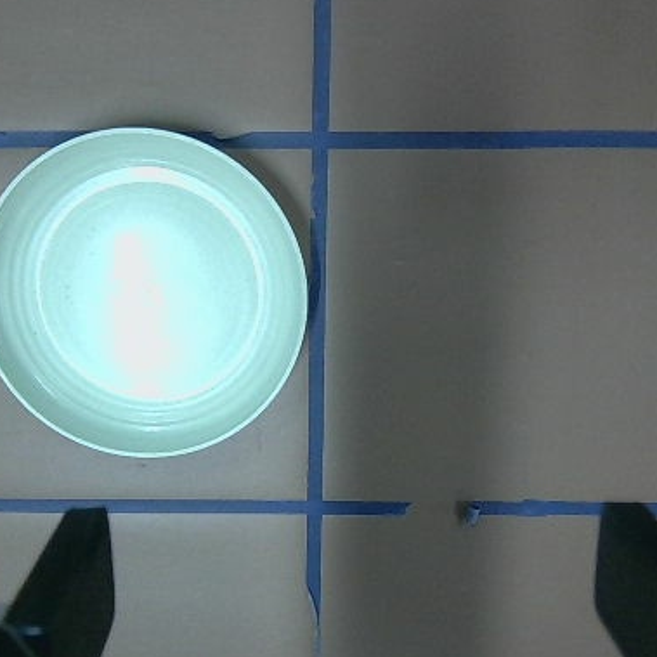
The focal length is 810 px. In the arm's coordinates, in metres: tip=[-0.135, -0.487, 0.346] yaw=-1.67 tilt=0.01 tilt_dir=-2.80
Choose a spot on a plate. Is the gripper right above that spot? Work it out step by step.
Plate: at (139, 283)
Going straight down, the gripper lands at: (324, 275)
Error right in the picture ≈ -0.112 m
Error up in the picture ≈ -0.002 m
Picture right, in the arm's axes = (cos(yaw), sin(yaw)) = (cos(-1.67), sin(-1.67)) = (-0.099, -0.995)
Picture up, in the arm's axes = (-sin(yaw), cos(yaw)) = (0.995, -0.099)
Move = error right · picture right + error up · picture up = -0.112 · (-0.099, -0.995) + (-0.002) · (0.995, -0.099) = (0.009, 0.112) m
Goal = tip + move = (-0.135, -0.487) + (0.009, 0.112) = (-0.126, -0.375) m
Distance to move = √(0.009² + 0.112²) = 0.112 m
Lined up (within 0.02 m)? 0.112 ≥ 0.02, so no
